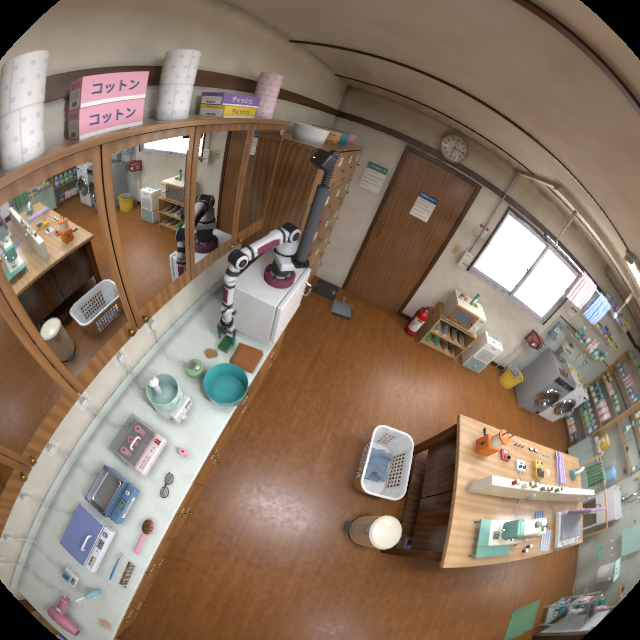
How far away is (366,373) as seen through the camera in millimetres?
2465

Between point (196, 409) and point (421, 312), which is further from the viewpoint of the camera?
point (421, 312)

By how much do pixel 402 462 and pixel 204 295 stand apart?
209.8 cm

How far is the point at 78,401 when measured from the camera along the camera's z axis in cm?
64.5

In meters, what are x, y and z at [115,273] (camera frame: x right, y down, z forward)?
(-0.582, -0.132, 0.531)

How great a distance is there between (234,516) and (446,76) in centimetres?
276.4

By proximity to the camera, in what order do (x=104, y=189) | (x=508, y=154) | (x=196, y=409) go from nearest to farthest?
1. (x=104, y=189)
2. (x=196, y=409)
3. (x=508, y=154)

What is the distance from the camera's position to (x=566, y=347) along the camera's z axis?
2358 mm

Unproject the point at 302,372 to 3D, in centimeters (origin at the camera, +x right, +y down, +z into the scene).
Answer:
(-16.2, 48.6, 226.1)

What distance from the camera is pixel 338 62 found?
3.199 feet

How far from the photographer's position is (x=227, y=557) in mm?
1037

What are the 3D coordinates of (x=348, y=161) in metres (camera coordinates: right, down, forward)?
(0.234, -1.299, 1.743)

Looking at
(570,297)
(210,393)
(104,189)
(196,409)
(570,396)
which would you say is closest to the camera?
(104,189)

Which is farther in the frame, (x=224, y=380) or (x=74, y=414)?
(x=224, y=380)

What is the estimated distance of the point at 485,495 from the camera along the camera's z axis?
41.35 inches

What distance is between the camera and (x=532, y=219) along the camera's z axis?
1.830 m

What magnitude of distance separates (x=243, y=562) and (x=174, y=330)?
1621 mm

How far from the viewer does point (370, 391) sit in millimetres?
2329

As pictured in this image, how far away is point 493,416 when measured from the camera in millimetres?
2526

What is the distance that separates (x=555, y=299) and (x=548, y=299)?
0.407ft

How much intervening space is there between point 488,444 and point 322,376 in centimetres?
154.7

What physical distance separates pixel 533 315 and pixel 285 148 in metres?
3.512

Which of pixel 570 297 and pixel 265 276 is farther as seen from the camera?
pixel 570 297
